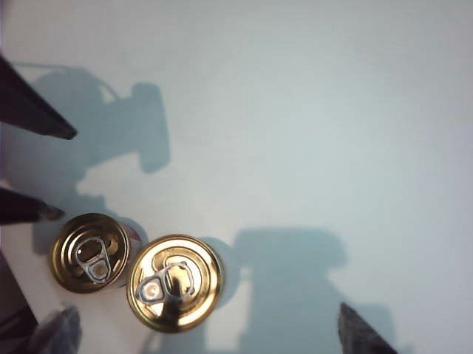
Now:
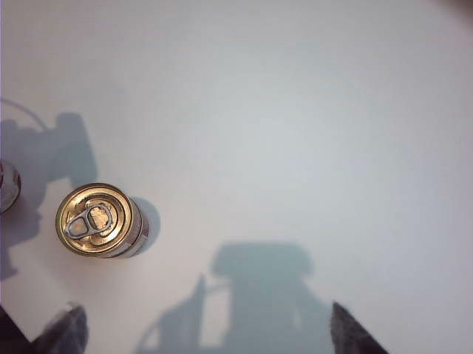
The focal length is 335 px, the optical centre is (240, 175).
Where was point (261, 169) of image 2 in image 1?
[373, 219]
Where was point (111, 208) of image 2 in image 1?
[194, 268]
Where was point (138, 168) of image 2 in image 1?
[220, 200]
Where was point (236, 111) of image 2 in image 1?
[345, 139]
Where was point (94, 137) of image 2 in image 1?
[173, 156]
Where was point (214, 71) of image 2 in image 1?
[322, 86]
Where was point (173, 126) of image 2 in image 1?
[266, 151]
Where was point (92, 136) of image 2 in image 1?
[171, 155]
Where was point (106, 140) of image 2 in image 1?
[186, 161]
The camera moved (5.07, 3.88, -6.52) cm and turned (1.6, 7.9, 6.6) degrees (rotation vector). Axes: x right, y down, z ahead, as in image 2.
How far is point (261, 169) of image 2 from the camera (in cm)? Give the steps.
In image 1: (373, 219)
Lens distortion: small
With the camera's turn undone = (373, 219) rotated by (-1.6, -7.9, -6.6) degrees = (327, 214)
Shift in x = 327 − 261 = 66 px
Pixels from centre = 327 − 240 = 87 px
Depth = (focal length × move right − pixels from centre × move ahead) / shift = (335 × 5.07 − 87 × (-6.52)) / 66 = (1698.45 − (-567.24)) / 66 = 2265.69 / 66 = 34.3 cm
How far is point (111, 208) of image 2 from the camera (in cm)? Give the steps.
In image 1: (194, 268)
Lens distortion: small
With the camera's turn undone = (194, 268) rotated by (-1.6, -7.9, -6.6) degrees = (157, 288)
Shift in y = 288 − 208 = 80 px
Pixels from centre = 288 − 175 = 113 px
Depth = (focal length × move down − pixels from centre × move ahead) / shift = (335 × 3.88 − 113 × (-6.52)) / 80 = (1299.8 − (-736.76)) / 80 = 2036.56 / 80 = 25.5 cm
